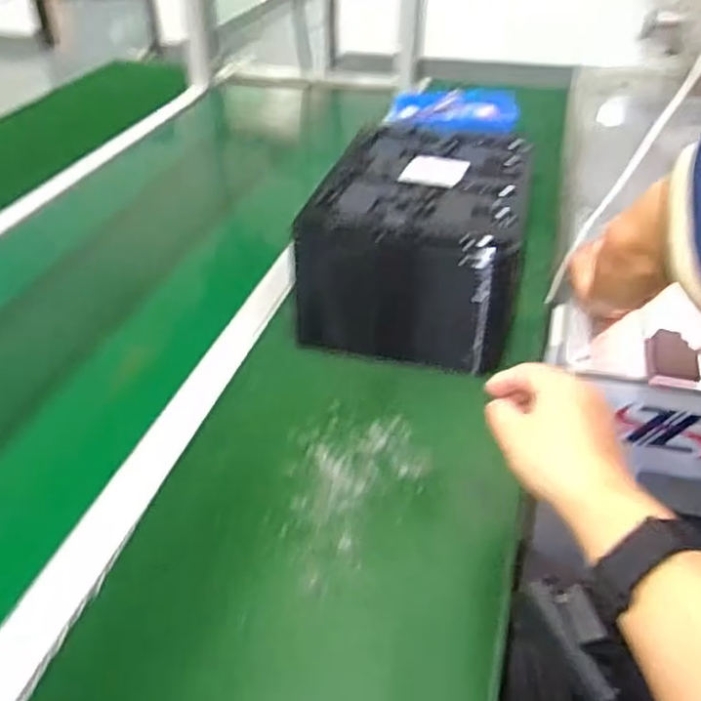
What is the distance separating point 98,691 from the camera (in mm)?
452

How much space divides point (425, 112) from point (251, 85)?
524 mm

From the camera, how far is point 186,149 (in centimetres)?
132.2

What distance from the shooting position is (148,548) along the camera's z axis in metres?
0.544

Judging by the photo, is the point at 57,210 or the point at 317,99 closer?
the point at 57,210

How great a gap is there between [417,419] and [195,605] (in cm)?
25.5

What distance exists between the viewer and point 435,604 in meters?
0.498

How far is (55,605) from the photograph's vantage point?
50.0 centimetres

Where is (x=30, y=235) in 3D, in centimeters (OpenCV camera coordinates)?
(-46.3, -16.6, 102.1)

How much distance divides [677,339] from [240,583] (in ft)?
1.592

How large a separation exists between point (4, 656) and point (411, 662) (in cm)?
27.1

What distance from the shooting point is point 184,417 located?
0.664 meters

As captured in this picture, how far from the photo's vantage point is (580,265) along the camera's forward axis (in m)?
0.765

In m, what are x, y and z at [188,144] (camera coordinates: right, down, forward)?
(-0.304, -0.387, 1.328)

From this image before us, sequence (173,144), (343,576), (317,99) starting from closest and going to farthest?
(343,576) < (173,144) < (317,99)

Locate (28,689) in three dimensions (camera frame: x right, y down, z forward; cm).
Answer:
(-20.8, 21.9, 45.6)

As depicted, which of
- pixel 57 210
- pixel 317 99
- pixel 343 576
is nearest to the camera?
pixel 343 576

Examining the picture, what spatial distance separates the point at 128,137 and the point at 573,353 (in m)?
0.911

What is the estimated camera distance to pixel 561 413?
42.3cm

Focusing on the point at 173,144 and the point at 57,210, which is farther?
the point at 173,144

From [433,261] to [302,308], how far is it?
0.507ft

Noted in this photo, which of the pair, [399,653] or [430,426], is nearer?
[399,653]

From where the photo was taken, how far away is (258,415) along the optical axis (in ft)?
2.162
